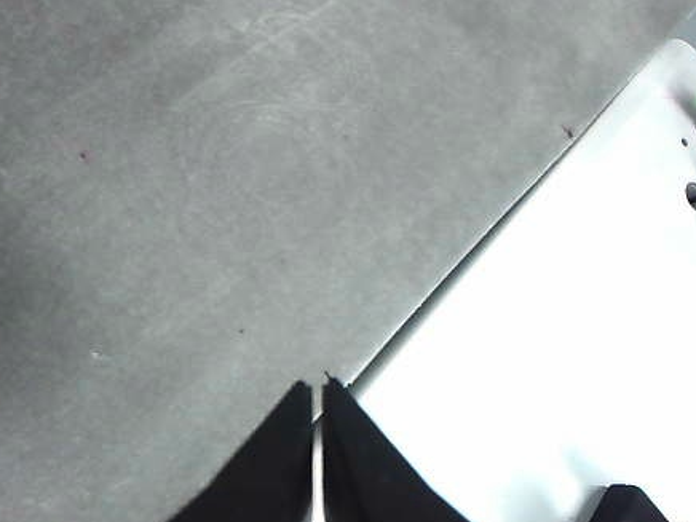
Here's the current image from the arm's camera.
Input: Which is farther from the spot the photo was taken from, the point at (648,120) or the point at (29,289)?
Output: The point at (648,120)
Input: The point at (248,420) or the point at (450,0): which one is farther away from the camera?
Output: The point at (450,0)
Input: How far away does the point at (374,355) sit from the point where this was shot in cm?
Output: 33.4 cm
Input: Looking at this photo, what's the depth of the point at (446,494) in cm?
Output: 33.3 cm
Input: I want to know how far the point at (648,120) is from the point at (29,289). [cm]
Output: 38.4 cm
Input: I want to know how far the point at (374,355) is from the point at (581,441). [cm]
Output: 12.4 cm
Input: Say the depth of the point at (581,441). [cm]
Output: 37.8 cm
